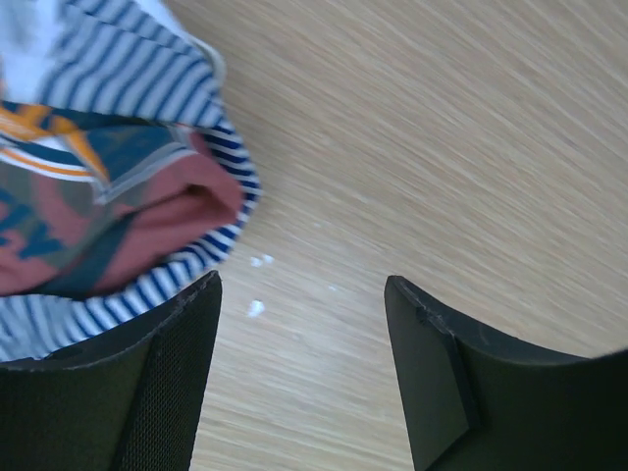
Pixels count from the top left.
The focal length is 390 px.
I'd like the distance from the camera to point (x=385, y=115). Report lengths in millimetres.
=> 339 mm
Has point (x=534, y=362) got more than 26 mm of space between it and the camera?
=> yes
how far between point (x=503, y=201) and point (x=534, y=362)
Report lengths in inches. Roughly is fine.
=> 14 in
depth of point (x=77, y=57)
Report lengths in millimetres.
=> 199 mm
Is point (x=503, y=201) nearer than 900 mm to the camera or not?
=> yes
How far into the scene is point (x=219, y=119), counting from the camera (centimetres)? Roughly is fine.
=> 22 cm
